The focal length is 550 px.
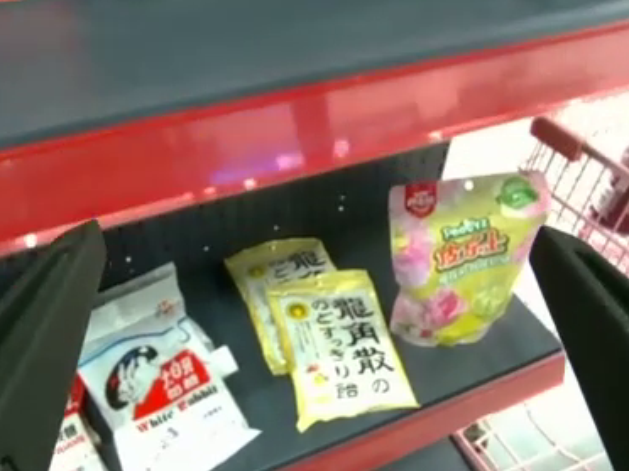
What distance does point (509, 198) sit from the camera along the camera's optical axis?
0.581 meters

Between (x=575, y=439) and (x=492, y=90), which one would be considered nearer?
(x=492, y=90)

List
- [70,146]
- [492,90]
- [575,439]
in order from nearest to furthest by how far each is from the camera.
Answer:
[70,146]
[492,90]
[575,439]

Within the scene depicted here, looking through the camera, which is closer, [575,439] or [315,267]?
[315,267]

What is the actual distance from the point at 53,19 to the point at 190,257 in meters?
0.426

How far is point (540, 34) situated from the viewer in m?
0.294

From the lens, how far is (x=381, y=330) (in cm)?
63.8

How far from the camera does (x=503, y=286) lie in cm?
62.8

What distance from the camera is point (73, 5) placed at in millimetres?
315

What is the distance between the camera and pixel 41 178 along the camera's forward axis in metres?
0.214

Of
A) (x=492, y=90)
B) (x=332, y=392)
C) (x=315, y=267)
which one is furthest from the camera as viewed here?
(x=315, y=267)

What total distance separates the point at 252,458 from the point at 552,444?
78.9 centimetres

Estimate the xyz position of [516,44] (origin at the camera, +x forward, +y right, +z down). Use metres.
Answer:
(0.289, 0.101, -0.095)

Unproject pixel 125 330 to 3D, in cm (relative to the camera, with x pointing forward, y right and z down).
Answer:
(58.0, -20.3, 10.2)

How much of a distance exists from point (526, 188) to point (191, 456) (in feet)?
1.413

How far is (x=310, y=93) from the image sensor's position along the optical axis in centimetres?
25.1

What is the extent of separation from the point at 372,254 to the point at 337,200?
0.087m

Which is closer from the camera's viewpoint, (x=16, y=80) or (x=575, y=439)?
(x=16, y=80)

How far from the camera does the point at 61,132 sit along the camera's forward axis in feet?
0.708

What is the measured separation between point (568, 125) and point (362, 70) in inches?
18.80

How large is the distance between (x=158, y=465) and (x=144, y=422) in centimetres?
4.2

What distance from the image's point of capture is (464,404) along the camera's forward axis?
0.615 metres

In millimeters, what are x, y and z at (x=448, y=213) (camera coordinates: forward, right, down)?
(574, 135, -21)
